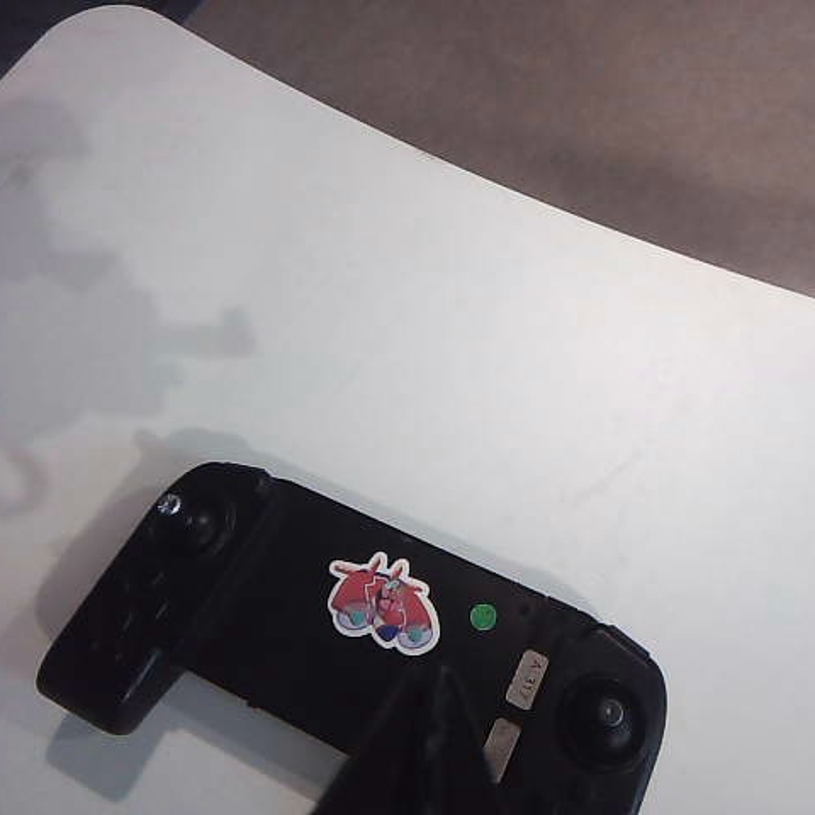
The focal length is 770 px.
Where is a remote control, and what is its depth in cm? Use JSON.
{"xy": [252, 584], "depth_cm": 29.8}
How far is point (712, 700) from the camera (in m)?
0.300
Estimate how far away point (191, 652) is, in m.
0.286
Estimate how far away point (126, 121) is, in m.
0.435
